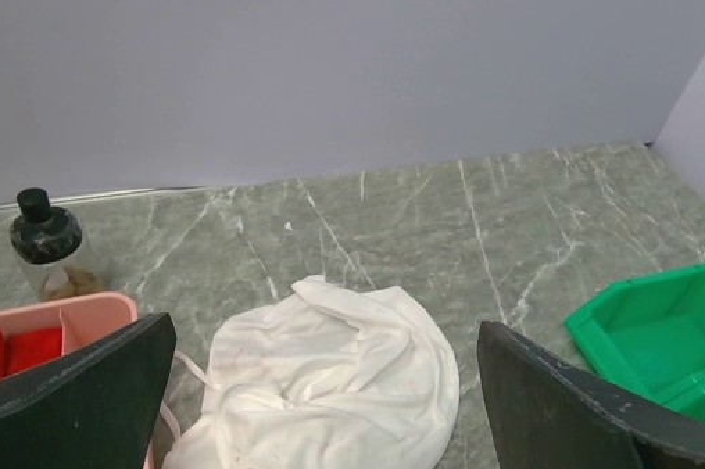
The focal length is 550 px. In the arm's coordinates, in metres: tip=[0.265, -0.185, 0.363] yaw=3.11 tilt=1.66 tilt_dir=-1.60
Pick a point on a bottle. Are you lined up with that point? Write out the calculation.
Bottle: at (53, 251)
Going straight down, the gripper lands: below the image
Gap right in the image ≈ -0.241 m
Gap up in the image ≈ 0.262 m
Image right, in the arm's axes = (cos(yaw), sin(yaw)) = (cos(3.11), sin(3.11)) = (-1.000, 0.032)
Image up, in the arm's axes = (-sin(yaw), cos(yaw)) = (-0.032, -1.000)
Move = gap right * image right + gap up * image up = -0.241 * (-1.000, 0.032) + 0.262 * (-0.032, -1.000) = (0.233, -0.270) m
New position = tip + move = (0.265, -0.185) + (0.233, -0.270) = (0.498, -0.455) m
Length of the move = sqrt(0.233^2 + (-0.270)^2) = 0.357 m
Lined up (within 0.02 m)? 0.357 >= 0.02, so no
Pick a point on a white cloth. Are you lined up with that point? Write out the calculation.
White cloth: at (330, 397)
Going straight down, the gripper lands: below the image
Gap right in the image ≈ 0.023 m
Gap up in the image ≈ 0.170 m
Image right, in the arm's axes = (cos(yaw), sin(yaw)) = (cos(3.11), sin(3.11)) = (-1.000, 0.032)
Image up, in the arm's axes = (-sin(yaw), cos(yaw)) = (-0.032, -1.000)
Move = gap right * image right + gap up * image up = 0.023 * (-1.000, 0.032) + 0.170 * (-0.032, -1.000) = (-0.028, -0.169) m
New position = tip + move = (0.265, -0.185) + (-0.028, -0.169) = (0.237, -0.354) m
Length of the move = sqrt((-0.028)^2 + (-0.169)^2) = 0.171 m
Lined up (within 0.02 m)? 0.171 >= 0.02, so no
